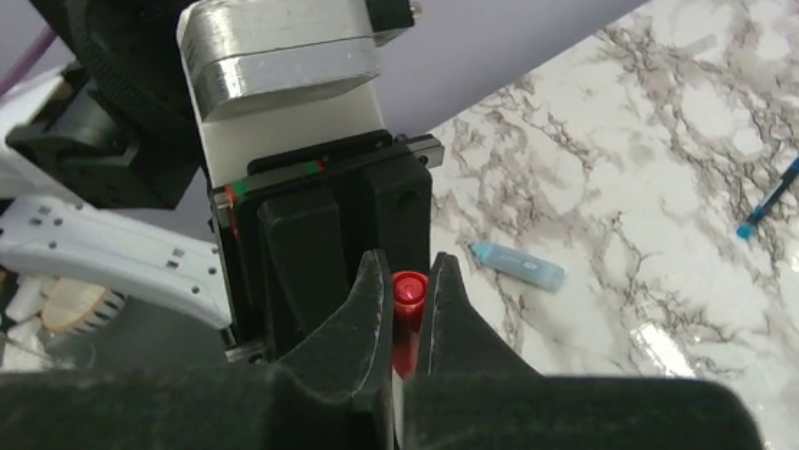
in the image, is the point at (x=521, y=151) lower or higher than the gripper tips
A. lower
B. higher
B
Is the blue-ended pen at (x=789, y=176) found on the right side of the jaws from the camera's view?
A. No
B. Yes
B
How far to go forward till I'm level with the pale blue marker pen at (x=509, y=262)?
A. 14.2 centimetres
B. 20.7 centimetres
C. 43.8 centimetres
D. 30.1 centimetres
B
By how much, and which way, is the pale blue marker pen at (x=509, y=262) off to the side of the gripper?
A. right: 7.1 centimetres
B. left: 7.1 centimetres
A
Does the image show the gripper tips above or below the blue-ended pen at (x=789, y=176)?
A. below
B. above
A
